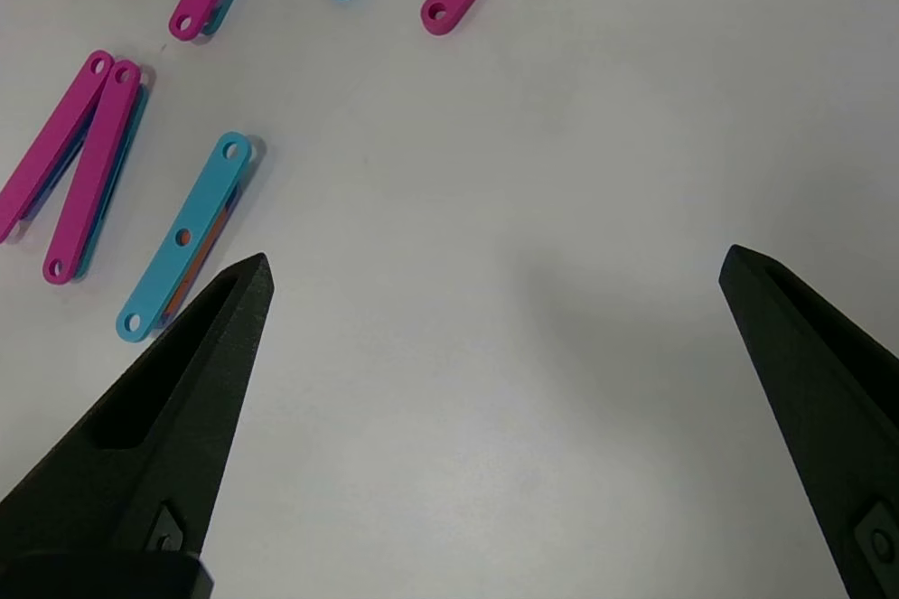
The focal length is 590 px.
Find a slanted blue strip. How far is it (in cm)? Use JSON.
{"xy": [224, 170], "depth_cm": 29.4}
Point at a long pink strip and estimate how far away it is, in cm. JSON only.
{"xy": [32, 174], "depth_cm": 33.1}
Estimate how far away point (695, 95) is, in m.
0.25
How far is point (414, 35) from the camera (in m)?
0.29
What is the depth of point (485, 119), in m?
0.27
